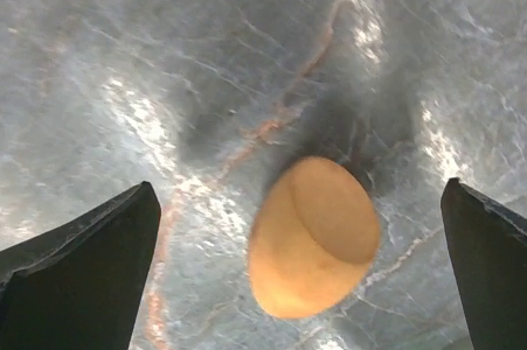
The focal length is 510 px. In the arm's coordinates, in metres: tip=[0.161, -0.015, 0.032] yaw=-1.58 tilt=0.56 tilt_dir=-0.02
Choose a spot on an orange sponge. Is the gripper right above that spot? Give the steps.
Orange sponge: pixel (313, 237)
Going straight down, the gripper lands at: (299, 185)
Gap right in the image ≈ 0.004 m
Gap up in the image ≈ -0.010 m
Image right, in the arm's axes = (cos(yaw), sin(yaw)) = (cos(-1.58), sin(-1.58)) = (-0.009, -1.000)
Image up, in the arm's axes = (-sin(yaw), cos(yaw)) = (1.000, -0.009)
Move = gap right · image right + gap up · image up = 0.004 · (-0.009, -1.000) + (-0.010) · (1.000, -0.009) = (-0.010, -0.004) m
Target = tip + move = (0.161, -0.015) + (-0.010, -0.004) = (0.151, -0.019) m
Length of the move = √((-0.010)² + (-0.004)²) = 0.011 m
Lined up (within 0.02 m)? 0.011 < 0.02, so yes
